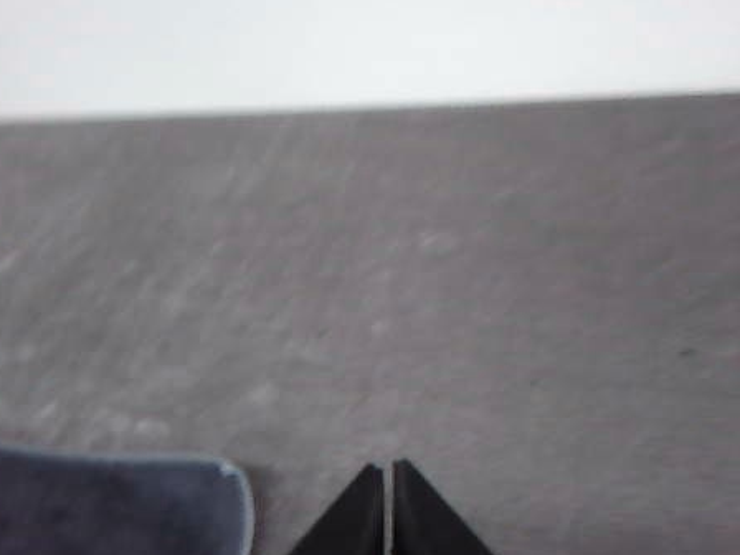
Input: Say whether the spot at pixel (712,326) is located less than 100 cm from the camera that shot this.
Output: yes
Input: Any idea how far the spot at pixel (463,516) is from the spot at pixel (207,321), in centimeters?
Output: 23.7
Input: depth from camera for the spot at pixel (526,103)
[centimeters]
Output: 66.1
